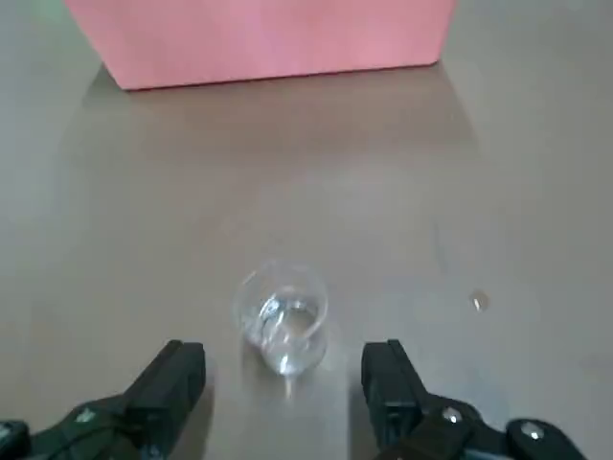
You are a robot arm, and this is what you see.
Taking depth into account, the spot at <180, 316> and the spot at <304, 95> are 21.4 cm apart.
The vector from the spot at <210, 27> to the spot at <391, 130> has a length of 16.7 cm.
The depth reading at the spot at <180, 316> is 20.5 cm.
